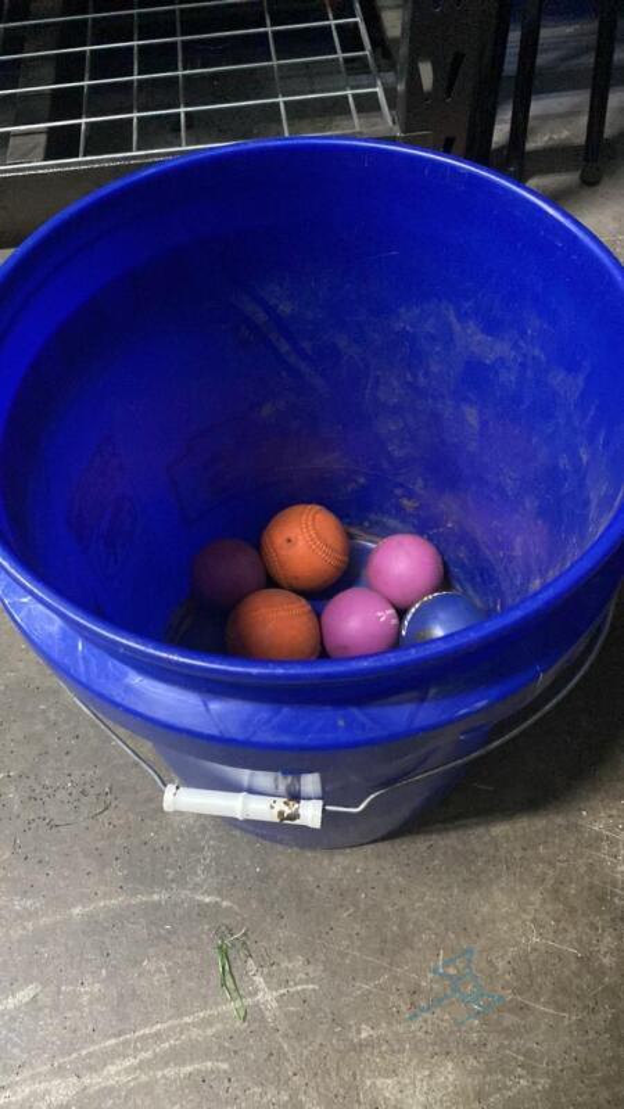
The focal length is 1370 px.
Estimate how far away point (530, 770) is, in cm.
104.4
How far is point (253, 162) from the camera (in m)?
0.89
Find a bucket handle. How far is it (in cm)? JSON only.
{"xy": [314, 807], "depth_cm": 81.3}
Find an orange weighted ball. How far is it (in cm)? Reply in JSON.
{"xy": [273, 627], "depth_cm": 101.7}
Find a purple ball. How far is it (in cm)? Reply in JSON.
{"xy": [358, 624], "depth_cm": 103.9}
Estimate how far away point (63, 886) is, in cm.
101.2
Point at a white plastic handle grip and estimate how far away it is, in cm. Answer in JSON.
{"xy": [243, 806], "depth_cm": 81.2}
